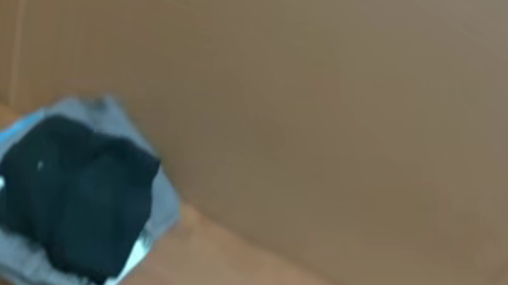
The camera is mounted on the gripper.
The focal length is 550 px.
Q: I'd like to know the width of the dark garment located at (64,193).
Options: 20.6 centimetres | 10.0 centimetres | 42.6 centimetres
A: 20.6 centimetres
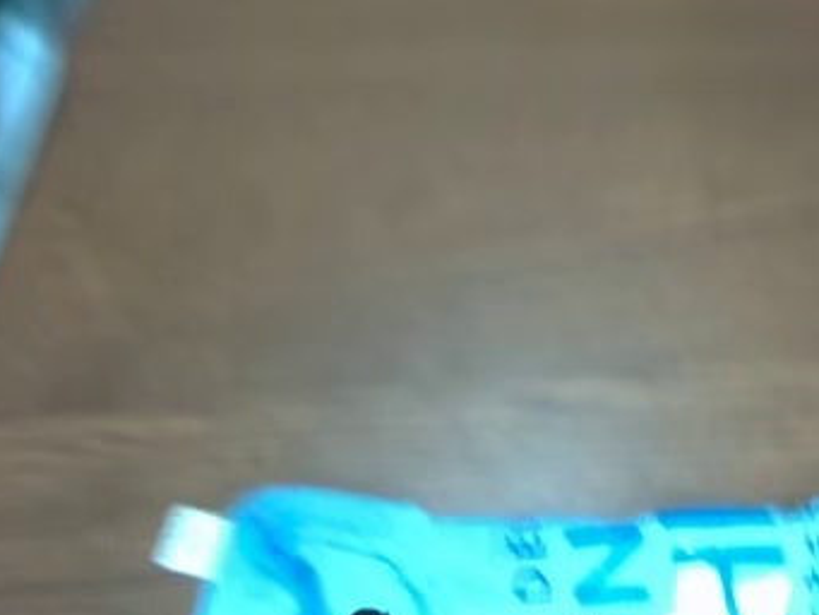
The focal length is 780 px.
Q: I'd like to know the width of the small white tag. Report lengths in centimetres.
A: 2.6 centimetres.
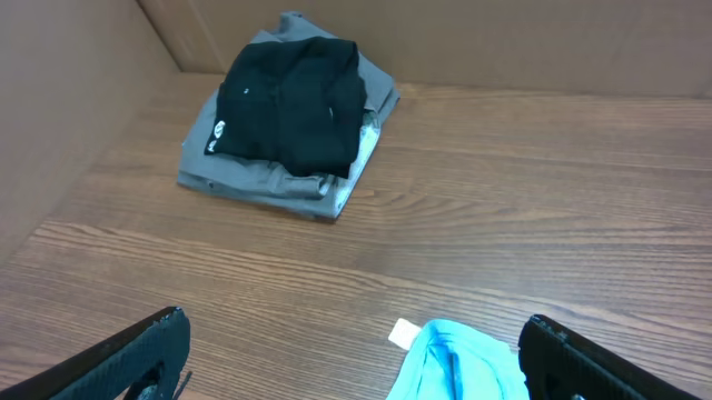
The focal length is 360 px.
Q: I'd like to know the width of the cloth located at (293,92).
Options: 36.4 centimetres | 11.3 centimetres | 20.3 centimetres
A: 20.3 centimetres
